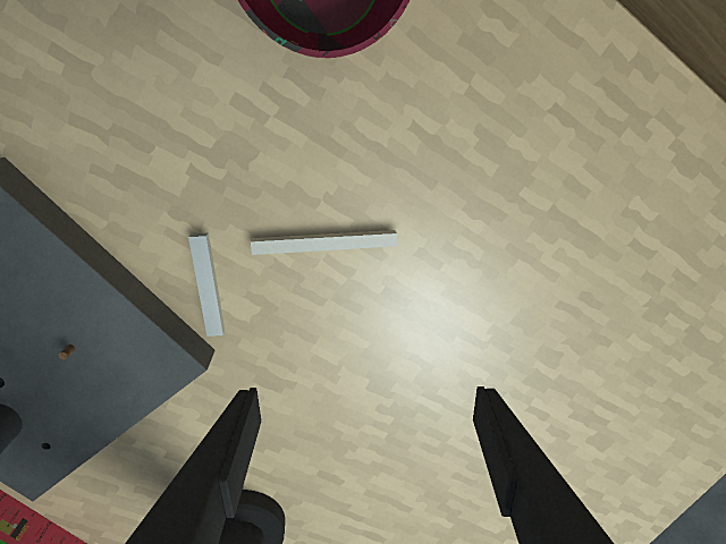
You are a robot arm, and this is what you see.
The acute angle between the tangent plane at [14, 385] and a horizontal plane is 0°.
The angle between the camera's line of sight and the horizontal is 68°.
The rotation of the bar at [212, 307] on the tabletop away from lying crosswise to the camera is 88°.
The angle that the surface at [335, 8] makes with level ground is 0°.
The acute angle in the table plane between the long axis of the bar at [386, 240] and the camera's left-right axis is 2°.
